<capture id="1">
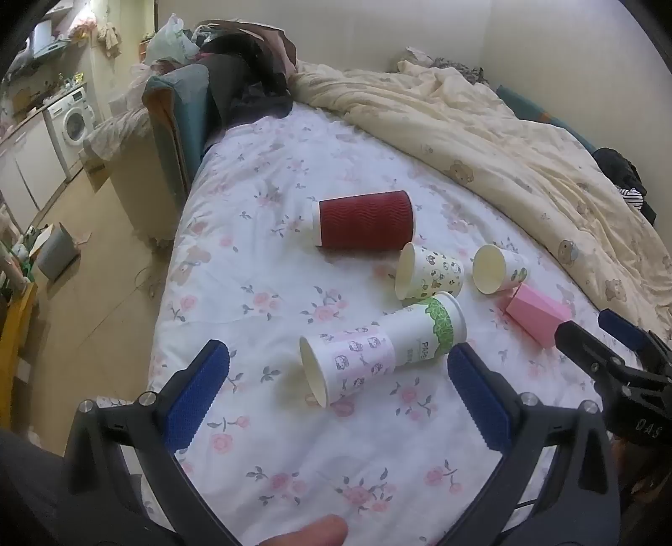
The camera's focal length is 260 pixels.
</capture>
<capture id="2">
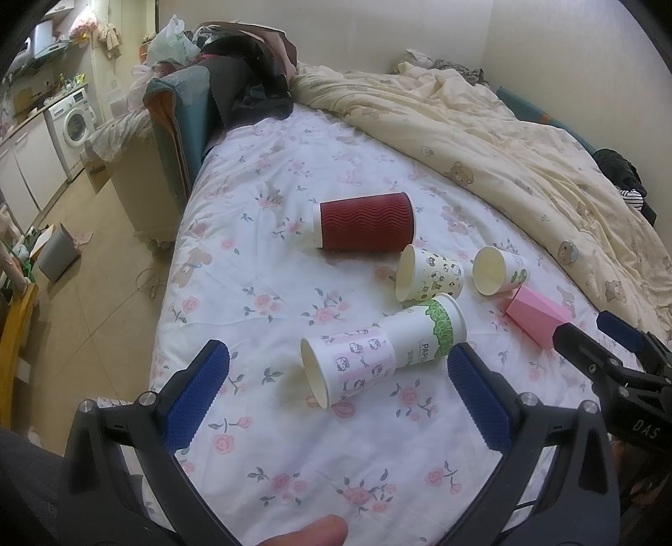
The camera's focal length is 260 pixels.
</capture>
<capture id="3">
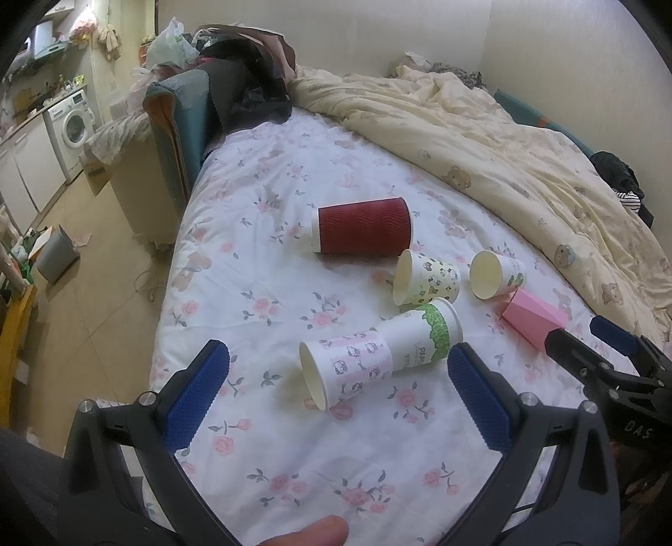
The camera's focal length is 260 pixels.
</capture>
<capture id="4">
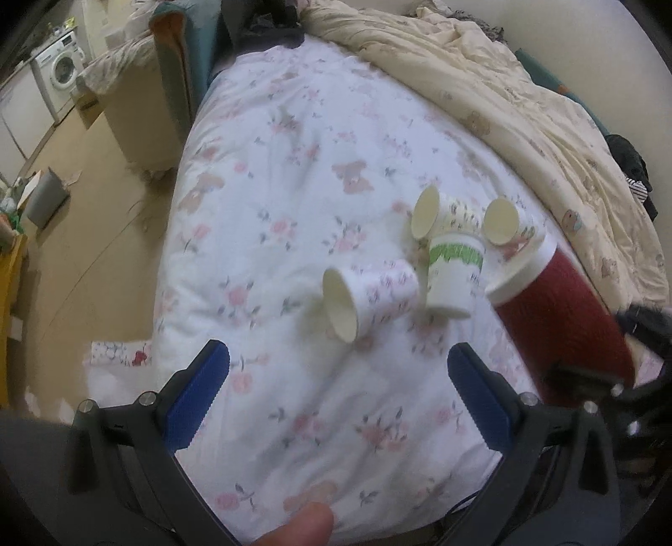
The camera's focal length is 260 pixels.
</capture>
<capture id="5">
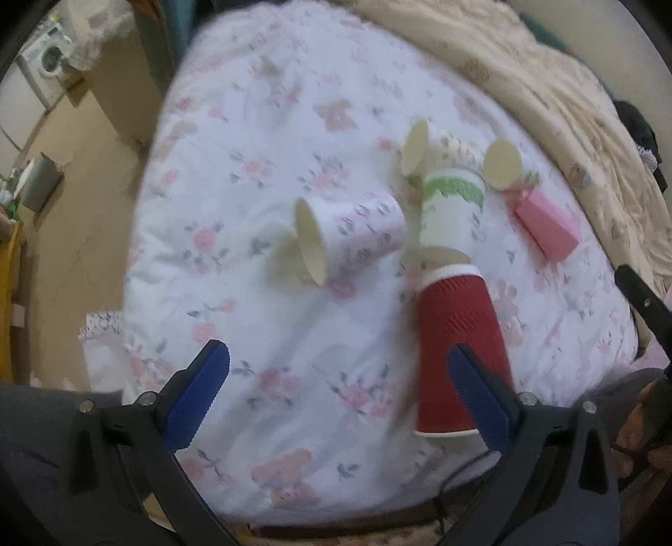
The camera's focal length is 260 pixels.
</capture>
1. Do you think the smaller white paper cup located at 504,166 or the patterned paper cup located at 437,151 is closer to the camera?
The patterned paper cup
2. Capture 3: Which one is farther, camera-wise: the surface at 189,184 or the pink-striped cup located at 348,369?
The surface at 189,184
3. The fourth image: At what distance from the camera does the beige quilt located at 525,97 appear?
Approximately 564 millimetres
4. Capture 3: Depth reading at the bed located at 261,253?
Approximately 342 millimetres
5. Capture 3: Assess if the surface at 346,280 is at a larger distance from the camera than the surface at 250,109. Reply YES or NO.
NO
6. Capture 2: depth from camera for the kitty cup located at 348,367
Approximately 197 millimetres
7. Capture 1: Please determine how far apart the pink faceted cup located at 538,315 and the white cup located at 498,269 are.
Approximately 90 millimetres
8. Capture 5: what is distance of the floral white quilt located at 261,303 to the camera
Approximately 199 millimetres
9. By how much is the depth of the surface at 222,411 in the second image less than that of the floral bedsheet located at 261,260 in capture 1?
121 millimetres
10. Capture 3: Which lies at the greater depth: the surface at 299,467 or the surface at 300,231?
The surface at 300,231
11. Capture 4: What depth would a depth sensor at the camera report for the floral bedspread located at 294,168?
Approximately 316 millimetres
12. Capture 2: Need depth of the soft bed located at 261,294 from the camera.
Approximately 295 millimetres
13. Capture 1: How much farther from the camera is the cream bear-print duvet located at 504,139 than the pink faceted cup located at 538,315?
Approximately 386 millimetres
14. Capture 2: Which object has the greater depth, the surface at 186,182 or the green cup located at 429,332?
The surface at 186,182
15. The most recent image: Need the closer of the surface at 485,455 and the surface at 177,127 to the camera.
The surface at 485,455
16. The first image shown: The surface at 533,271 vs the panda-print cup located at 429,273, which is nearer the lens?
The panda-print cup located at 429,273
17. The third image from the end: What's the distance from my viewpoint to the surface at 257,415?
Approximately 209 millimetres
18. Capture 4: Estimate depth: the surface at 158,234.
Approximately 720 millimetres
